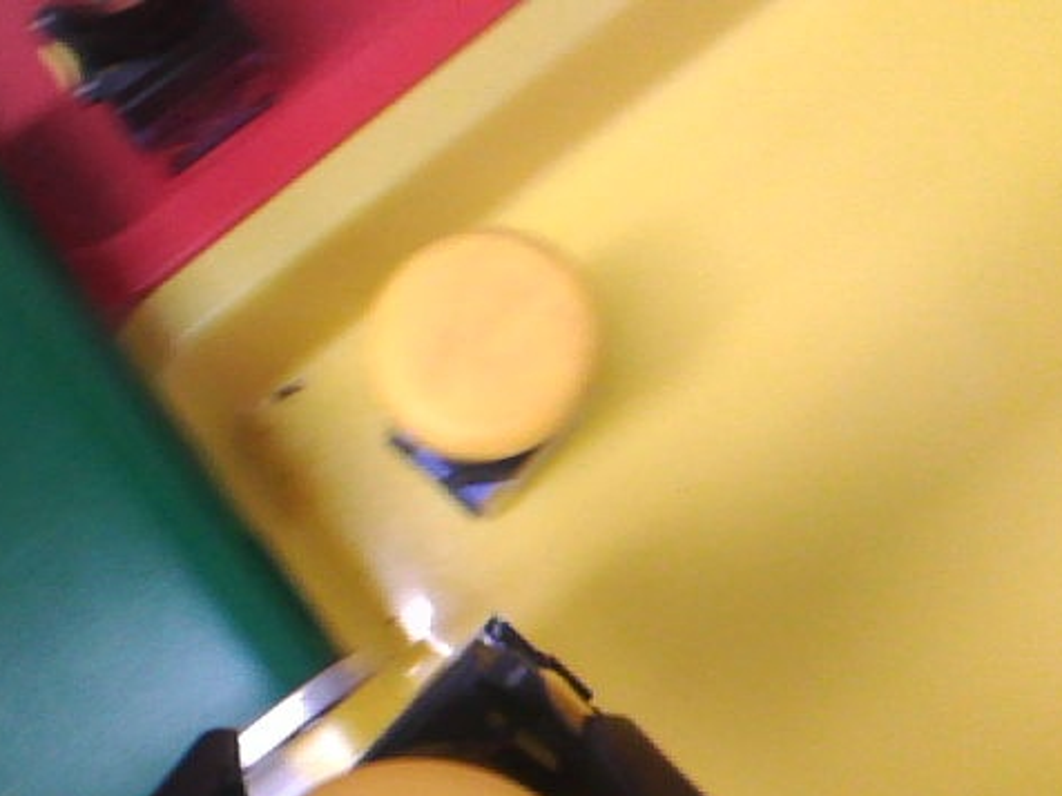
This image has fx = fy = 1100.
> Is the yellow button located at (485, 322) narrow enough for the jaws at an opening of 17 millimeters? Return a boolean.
False
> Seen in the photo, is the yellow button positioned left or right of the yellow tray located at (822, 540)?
left
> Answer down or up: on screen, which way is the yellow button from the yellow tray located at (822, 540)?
up
